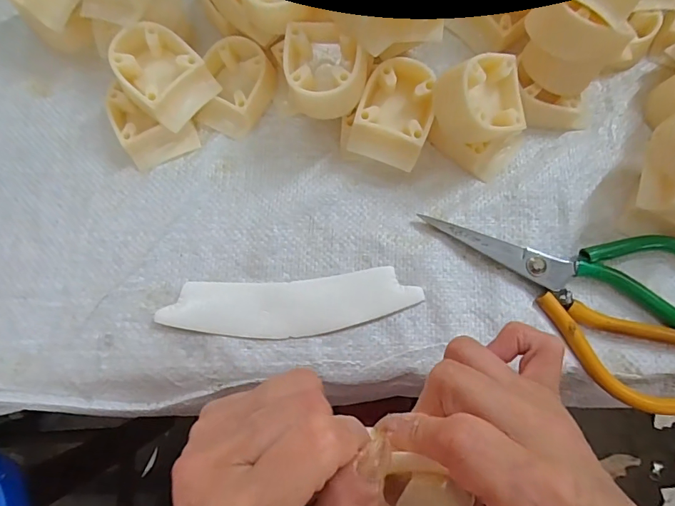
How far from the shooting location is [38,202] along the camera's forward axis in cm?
28.5

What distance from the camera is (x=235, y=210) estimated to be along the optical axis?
0.28 m

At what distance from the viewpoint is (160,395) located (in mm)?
263

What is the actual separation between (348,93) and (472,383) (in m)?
0.17

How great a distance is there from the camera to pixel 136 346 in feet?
0.85

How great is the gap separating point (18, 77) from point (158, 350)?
22.8cm

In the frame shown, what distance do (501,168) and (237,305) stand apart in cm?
19.4

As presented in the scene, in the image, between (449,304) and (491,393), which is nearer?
(491,393)

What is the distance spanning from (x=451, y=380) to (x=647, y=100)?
263 mm

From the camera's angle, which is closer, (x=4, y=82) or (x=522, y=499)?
(x=522, y=499)

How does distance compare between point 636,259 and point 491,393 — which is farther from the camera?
point 636,259

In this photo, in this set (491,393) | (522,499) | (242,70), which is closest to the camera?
(522,499)

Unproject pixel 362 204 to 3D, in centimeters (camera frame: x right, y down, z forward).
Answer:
(1.7, -3.2, 28.5)

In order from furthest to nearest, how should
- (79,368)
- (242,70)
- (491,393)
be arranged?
(242,70) → (79,368) → (491,393)

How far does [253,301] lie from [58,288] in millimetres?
122

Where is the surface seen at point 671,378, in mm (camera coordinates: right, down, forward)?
(202, 76, 260)

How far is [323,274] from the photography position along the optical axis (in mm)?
271

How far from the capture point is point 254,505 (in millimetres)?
126

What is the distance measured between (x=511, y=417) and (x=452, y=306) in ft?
0.36

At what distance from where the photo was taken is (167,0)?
0.946 feet

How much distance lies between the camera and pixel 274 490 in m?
0.13

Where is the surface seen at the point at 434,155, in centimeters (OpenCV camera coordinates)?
(6.6, -6.6, 29.1)

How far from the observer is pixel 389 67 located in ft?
0.86
